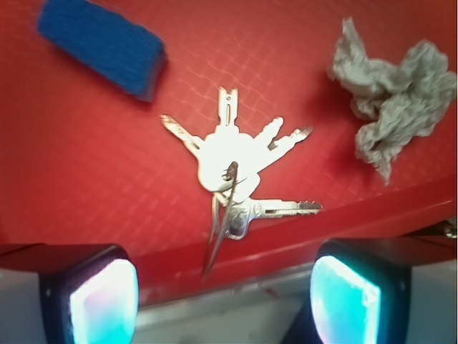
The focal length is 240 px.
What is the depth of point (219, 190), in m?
0.117
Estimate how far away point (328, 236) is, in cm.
11.4
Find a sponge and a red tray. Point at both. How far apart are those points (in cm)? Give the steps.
Sponge: at (119, 49), depth ≈ 10.4 cm
Red tray: at (94, 172), depth ≈ 12.3 cm
Difference across the image ≈ 5.9 cm
Depth difference = 12.3 - 10.4 = 1.9 cm
Total distance = √(difference across the image² + depth difference²) = √(5.9² + 1.9²) = 6.2 cm
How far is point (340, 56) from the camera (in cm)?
9.6
